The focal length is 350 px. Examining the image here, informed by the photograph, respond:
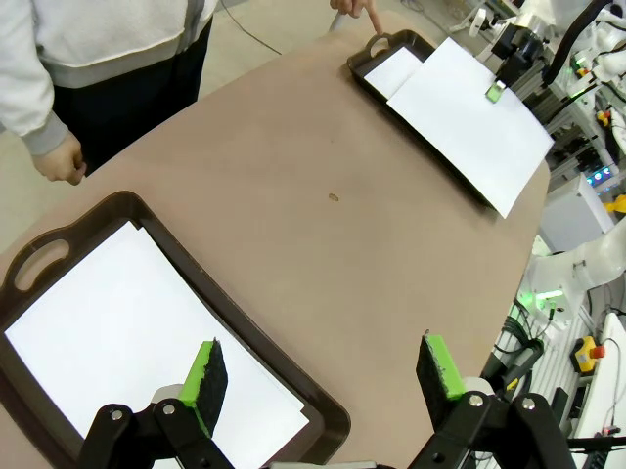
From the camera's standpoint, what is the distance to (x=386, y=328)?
45.5 centimetres

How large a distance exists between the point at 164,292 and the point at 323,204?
23.9 centimetres

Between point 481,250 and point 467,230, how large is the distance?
0.152ft

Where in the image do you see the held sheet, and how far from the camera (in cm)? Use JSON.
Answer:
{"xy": [469, 117], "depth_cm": 56.8}

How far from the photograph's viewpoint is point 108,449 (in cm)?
7.4

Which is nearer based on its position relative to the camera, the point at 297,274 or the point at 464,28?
the point at 297,274

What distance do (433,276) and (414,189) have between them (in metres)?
0.146

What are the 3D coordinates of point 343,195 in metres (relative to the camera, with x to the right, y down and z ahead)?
(0.044, -0.059, 0.503)

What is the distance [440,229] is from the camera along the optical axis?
0.551m

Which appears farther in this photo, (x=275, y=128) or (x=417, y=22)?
(x=417, y=22)

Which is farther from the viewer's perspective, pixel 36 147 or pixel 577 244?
pixel 577 244

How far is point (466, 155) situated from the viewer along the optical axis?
22.32 inches

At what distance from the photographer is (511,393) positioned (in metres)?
0.625

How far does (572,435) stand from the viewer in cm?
68.6

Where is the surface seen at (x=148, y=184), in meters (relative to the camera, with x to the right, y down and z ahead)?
(-0.206, -0.066, 0.407)

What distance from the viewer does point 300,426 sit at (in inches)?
14.45

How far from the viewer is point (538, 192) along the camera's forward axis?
2.331 feet

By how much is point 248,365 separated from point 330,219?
222 millimetres
